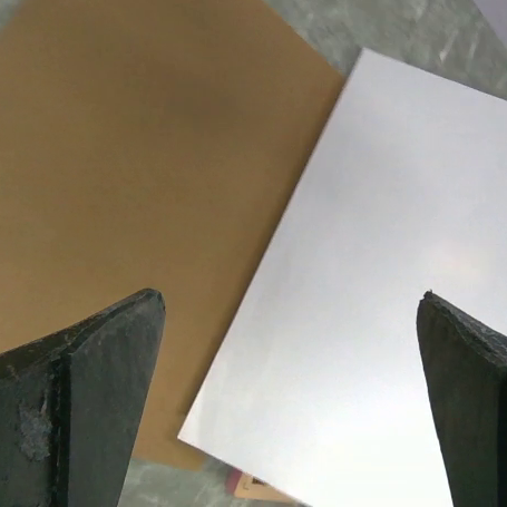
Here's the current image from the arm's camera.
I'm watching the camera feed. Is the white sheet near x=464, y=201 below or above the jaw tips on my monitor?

above

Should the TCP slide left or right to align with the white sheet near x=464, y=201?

right

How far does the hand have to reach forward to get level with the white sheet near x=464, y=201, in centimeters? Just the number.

21.6

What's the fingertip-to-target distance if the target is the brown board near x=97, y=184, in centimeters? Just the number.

27.8

